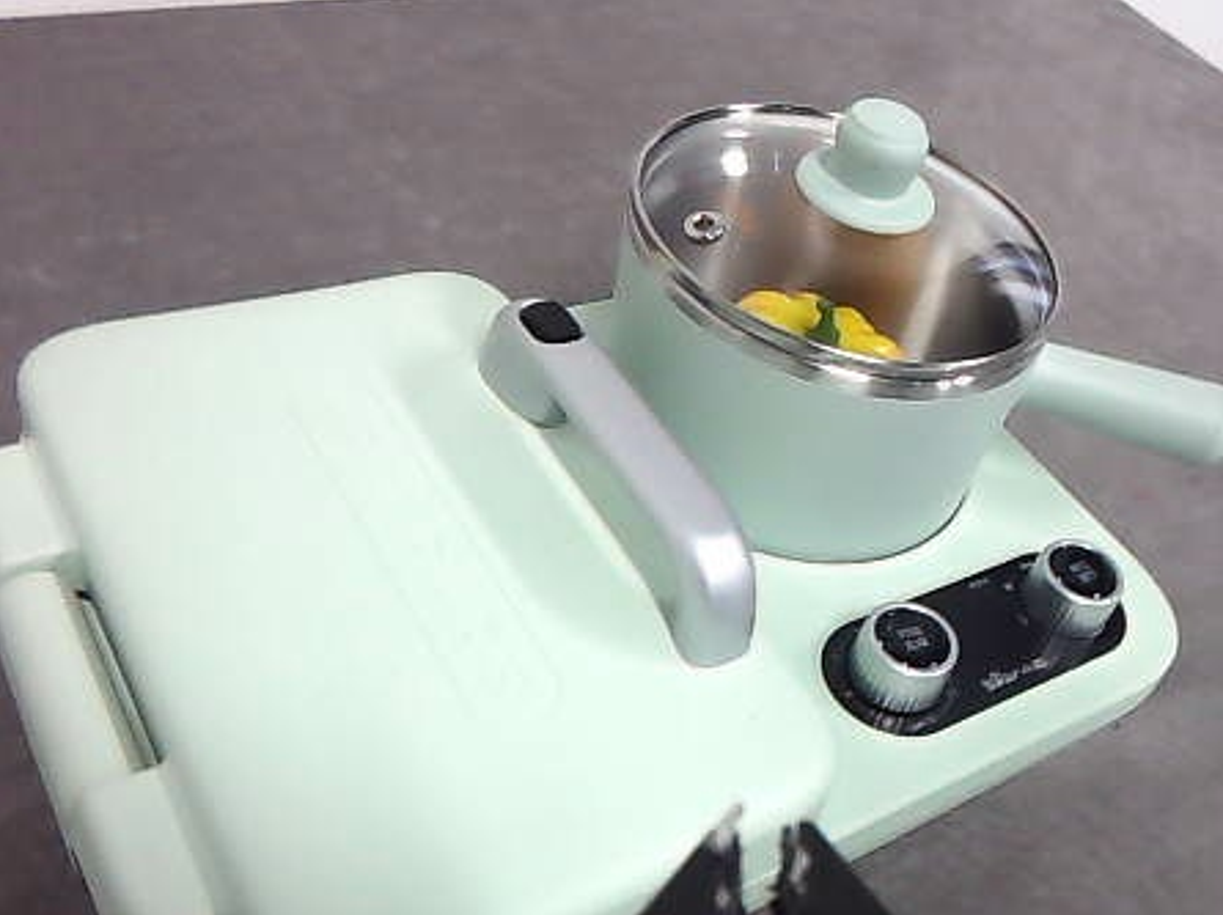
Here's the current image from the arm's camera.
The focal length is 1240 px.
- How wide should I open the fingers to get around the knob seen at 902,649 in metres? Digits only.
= 0.032
